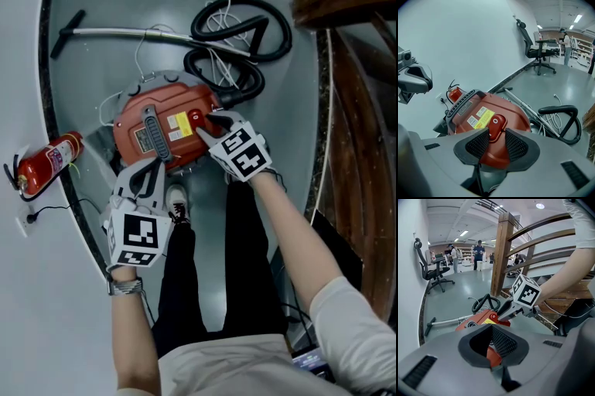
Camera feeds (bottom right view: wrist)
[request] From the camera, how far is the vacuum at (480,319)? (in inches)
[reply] Around 9.3 in
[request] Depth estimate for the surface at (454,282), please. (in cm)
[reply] Around 124.6 cm
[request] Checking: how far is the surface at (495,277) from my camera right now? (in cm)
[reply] Around 88.5 cm
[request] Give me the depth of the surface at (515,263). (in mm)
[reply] Around 3658 mm
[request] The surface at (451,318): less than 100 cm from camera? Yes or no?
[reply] Yes
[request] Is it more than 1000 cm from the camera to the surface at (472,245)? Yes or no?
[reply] No
